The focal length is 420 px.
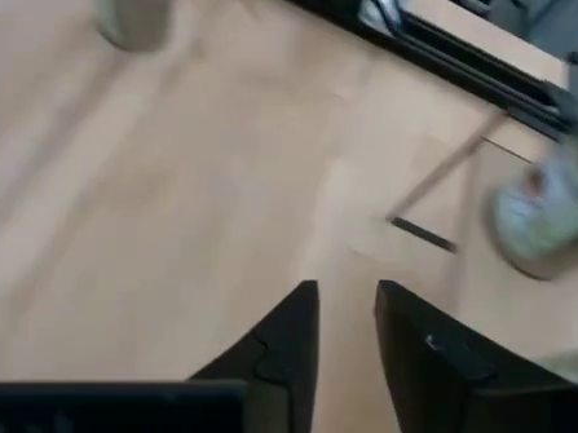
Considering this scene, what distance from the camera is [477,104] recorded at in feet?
1.92

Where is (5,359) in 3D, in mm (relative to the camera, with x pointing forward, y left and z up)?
(303, 202, -103)

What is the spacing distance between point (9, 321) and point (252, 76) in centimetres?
33.8

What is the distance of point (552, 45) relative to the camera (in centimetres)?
237.1

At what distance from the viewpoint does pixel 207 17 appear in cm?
51.1

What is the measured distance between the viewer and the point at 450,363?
63 mm

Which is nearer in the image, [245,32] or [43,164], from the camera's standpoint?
[43,164]

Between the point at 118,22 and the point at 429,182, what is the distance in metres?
0.37

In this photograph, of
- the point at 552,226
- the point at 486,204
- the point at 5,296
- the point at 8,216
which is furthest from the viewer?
the point at 8,216

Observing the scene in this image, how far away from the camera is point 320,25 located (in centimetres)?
56.3

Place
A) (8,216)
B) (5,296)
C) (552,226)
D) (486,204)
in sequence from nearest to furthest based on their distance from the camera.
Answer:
(552,226)
(486,204)
(5,296)
(8,216)

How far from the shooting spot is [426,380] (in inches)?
2.81

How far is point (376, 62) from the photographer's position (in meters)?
0.56

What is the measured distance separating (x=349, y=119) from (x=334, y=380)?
29.5 centimetres

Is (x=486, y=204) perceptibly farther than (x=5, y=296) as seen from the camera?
No

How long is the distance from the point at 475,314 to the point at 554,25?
2.94 meters

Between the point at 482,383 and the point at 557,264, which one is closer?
the point at 482,383

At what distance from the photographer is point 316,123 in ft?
1.59

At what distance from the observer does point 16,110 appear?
391 mm

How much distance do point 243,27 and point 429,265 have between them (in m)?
0.36

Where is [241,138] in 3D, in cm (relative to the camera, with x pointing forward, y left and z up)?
(44.5, 5.0, 8.1)

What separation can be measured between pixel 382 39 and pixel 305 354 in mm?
579

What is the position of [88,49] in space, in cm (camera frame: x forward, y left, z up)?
(44.3, 20.6, 17.2)
